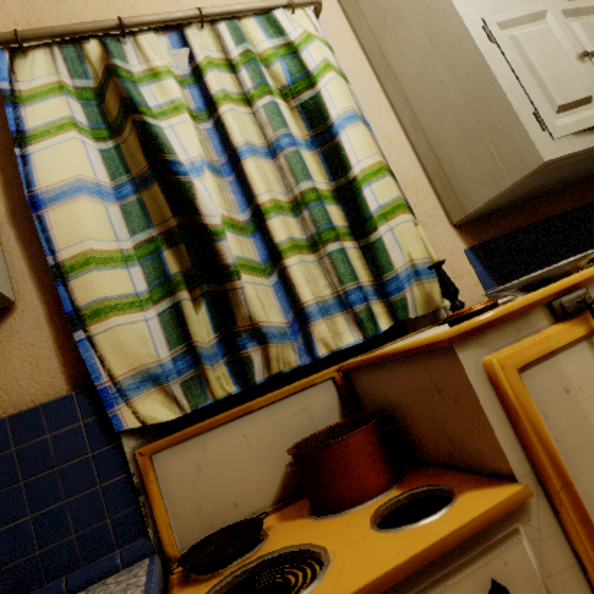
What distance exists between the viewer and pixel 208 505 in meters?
1.25

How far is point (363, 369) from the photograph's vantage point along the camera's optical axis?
130cm

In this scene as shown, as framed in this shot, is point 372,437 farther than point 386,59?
No

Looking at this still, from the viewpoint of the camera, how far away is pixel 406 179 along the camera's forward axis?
5.64 ft

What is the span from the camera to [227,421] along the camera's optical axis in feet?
4.26

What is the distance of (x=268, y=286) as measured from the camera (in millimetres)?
1446

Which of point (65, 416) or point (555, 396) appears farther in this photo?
point (65, 416)

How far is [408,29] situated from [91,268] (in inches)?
52.1

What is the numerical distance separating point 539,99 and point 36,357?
5.26ft

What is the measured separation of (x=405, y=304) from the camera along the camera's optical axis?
1.48 metres

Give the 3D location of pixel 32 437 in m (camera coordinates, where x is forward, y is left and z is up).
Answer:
(1.21, 0.68, -0.35)

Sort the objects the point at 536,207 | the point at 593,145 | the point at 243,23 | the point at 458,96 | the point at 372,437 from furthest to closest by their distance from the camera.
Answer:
the point at 536,207 → the point at 243,23 → the point at 458,96 → the point at 593,145 → the point at 372,437

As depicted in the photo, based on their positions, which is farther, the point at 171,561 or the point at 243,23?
the point at 243,23

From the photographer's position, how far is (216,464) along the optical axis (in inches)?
50.3

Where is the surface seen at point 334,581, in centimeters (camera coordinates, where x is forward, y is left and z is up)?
(77, -6, -44)

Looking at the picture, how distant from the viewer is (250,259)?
4.69 ft

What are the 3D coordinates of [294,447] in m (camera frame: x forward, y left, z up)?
(1.25, 0.01, -0.39)

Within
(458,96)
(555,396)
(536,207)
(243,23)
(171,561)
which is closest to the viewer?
(555,396)

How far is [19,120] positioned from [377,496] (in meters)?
1.43

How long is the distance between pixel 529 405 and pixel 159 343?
0.93 metres

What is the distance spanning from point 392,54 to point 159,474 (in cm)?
161

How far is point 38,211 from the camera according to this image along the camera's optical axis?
4.20ft

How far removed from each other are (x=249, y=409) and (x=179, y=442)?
201 millimetres
